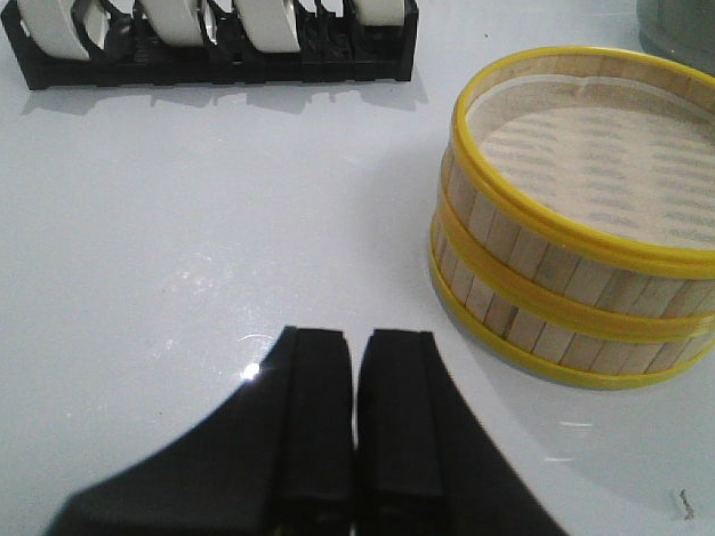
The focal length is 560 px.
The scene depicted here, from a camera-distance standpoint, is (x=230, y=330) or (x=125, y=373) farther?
(x=230, y=330)

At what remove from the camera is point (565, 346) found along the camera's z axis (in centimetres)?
35.3

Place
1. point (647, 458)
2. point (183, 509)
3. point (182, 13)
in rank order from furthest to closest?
point (182, 13) > point (647, 458) > point (183, 509)

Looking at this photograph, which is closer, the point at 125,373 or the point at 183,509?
the point at 183,509

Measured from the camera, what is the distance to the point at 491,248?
1.120 ft

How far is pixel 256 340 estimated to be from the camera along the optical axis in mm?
390

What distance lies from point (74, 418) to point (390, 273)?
23.2 cm

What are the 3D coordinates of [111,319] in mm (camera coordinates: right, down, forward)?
(-172, 36, 394)

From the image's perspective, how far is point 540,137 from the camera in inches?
15.86

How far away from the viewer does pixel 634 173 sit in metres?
0.381

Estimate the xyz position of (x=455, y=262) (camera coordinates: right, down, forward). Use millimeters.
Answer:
(67, -4, 384)

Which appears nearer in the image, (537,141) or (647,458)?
(647,458)

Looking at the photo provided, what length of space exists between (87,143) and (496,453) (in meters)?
0.536

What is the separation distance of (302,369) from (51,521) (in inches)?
11.27

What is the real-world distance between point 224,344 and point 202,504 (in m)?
0.329

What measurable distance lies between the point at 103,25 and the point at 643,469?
2.103 feet

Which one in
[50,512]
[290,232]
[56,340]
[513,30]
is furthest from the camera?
[513,30]

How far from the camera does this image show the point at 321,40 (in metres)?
0.618

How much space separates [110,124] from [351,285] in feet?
0.998

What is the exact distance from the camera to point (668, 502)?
331mm

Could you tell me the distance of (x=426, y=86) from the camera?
0.611 m

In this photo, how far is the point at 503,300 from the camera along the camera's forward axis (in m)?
0.356

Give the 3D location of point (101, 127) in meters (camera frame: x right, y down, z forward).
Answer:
(-0.247, -0.135, 0.537)
